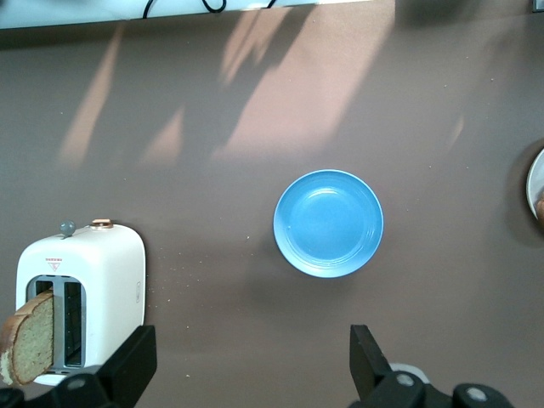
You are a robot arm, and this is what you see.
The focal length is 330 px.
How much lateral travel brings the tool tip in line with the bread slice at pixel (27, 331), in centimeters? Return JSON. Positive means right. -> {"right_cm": -31.8}
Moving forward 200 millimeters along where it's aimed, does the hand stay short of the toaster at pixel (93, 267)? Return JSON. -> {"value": true}
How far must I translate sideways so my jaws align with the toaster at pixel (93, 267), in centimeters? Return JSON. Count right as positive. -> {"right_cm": -25.2}
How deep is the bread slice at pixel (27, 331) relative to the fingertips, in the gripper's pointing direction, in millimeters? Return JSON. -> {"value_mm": 258}
